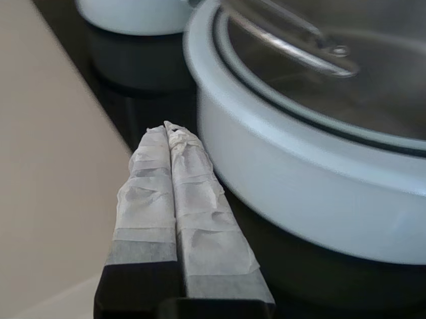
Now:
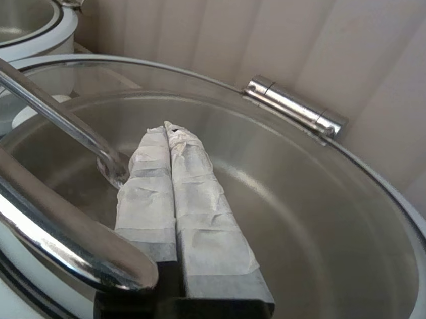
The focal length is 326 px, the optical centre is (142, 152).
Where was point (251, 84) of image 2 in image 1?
out of view
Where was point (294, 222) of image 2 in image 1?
out of view
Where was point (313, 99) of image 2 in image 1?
out of view
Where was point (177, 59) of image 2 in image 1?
out of view
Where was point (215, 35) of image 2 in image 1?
out of view
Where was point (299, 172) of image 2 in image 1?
out of view
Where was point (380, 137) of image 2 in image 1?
out of view
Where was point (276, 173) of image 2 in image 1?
out of view
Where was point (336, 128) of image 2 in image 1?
out of view
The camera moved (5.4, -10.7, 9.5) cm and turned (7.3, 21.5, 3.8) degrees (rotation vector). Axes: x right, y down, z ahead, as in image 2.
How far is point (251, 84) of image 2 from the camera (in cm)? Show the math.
Same point in image 1: out of view, so can't triangulate
Depth by eye ≈ 37.4 cm
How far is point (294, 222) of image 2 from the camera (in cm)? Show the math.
Same point in image 1: out of view, so can't triangulate
Depth by eye ≈ 28.6 cm
